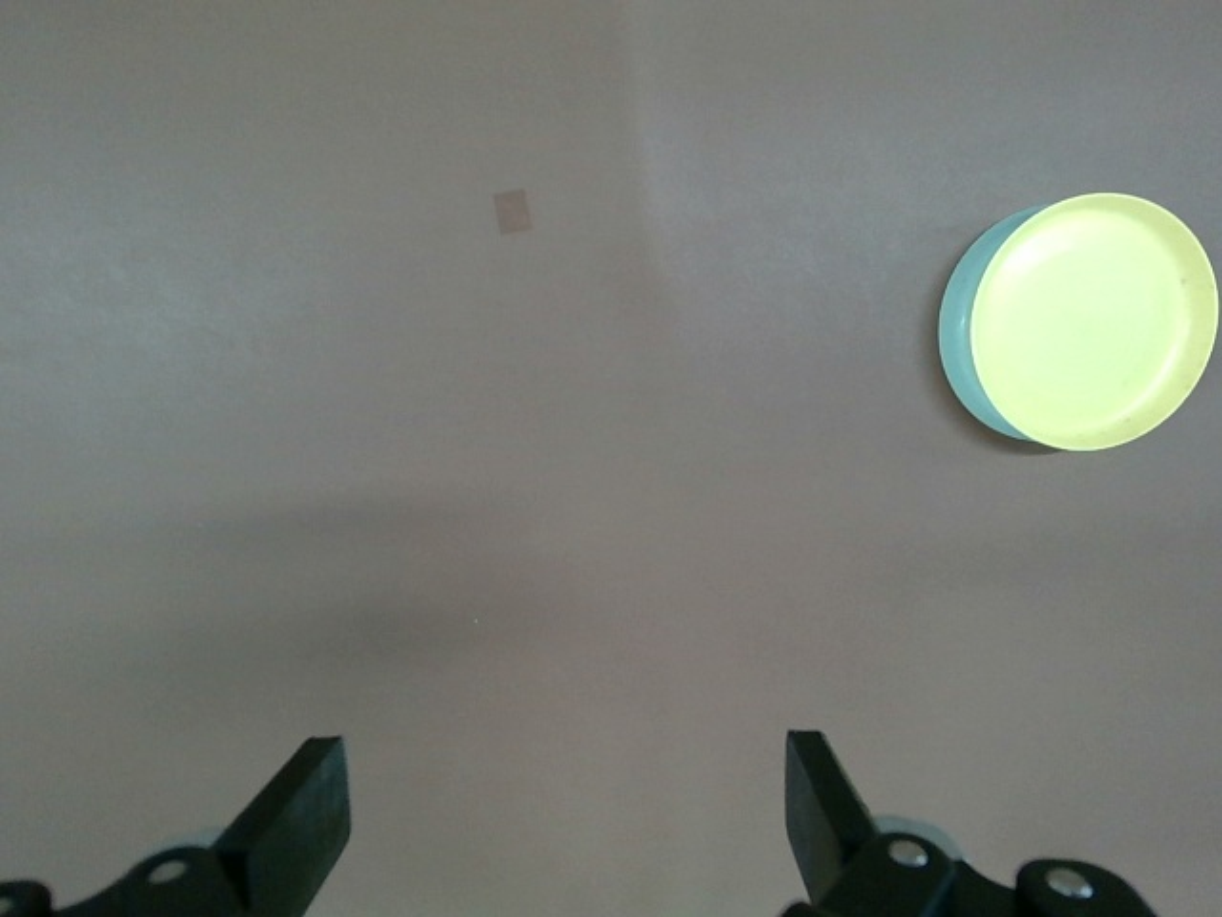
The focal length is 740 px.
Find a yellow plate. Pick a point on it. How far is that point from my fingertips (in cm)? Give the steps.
Where the fingertips would meet: at (570, 746), depth ~ 16.4 cm
Yellow plate: at (1096, 300), depth ~ 54.8 cm
Ahead = object depth - fingertip depth = 54.8 - 16.4 = 38.4 cm
Right of the fingertips ~ 36.9 cm
Down from the fingertips ~ -18.6 cm
Total distance = sqrt(ahead**2 + right**2 + down**2) = sqrt(38.4**2 + 36.9**2 + (-18.6)**2) = 56.4 cm
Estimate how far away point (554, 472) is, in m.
0.58
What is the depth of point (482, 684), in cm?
60.2
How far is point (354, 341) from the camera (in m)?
0.56
